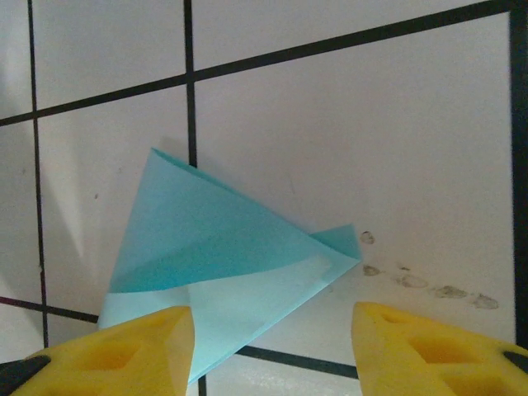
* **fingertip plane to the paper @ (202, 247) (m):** 0.03
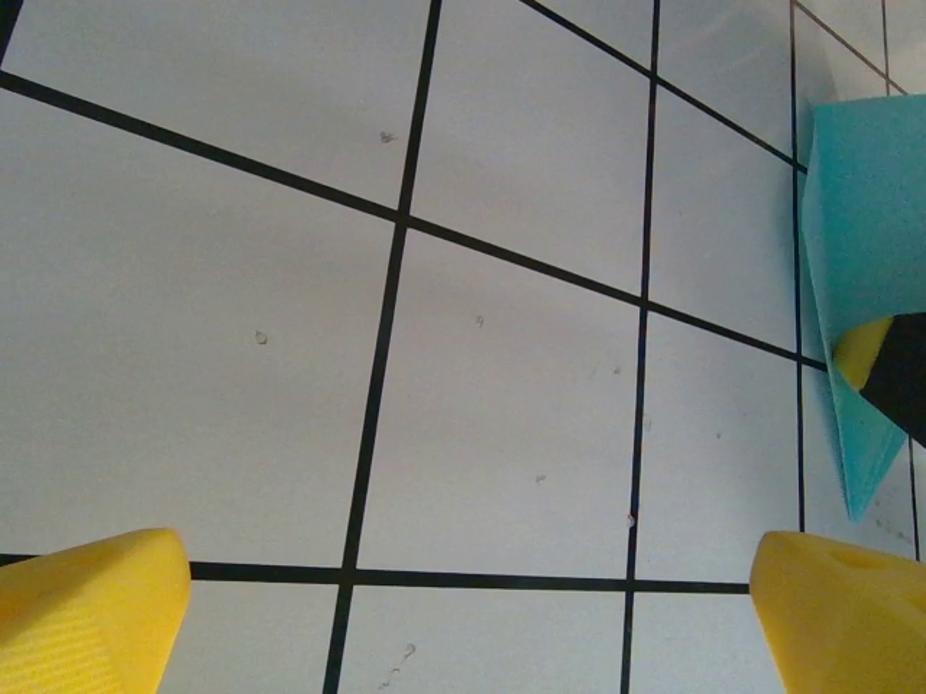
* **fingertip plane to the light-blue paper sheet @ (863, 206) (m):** 0.21
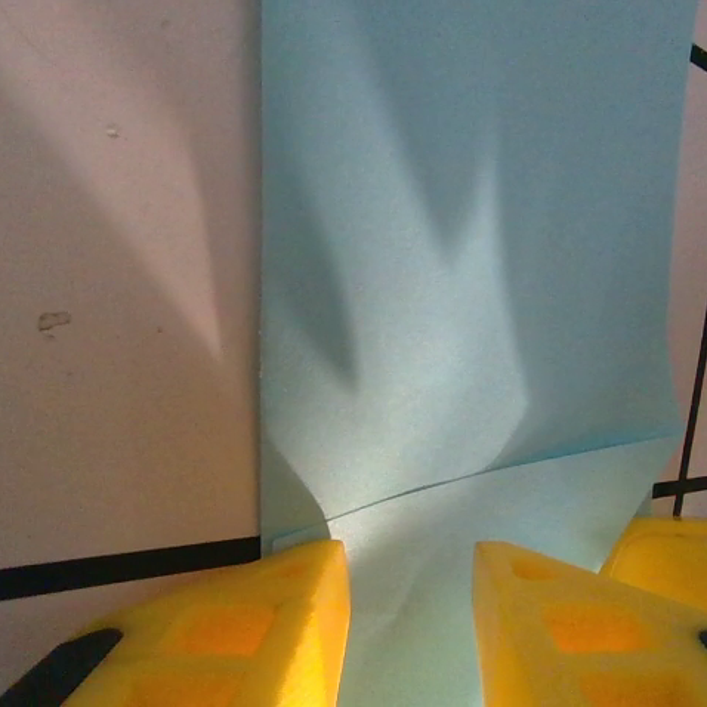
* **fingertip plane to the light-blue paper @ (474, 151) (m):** 0.03
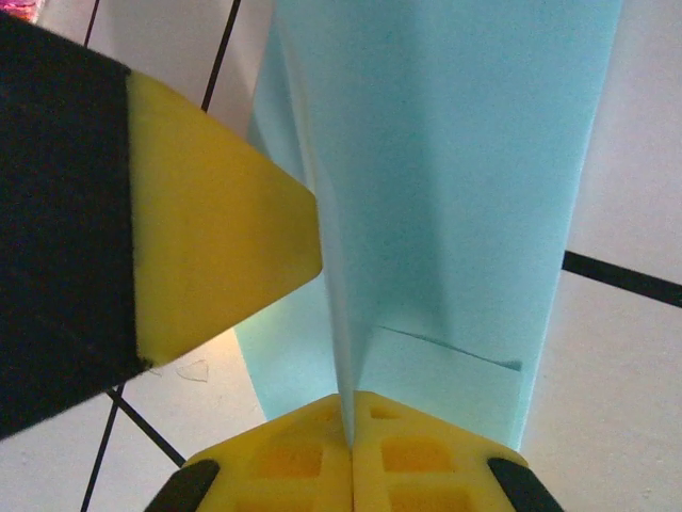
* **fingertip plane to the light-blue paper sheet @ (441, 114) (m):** 0.04
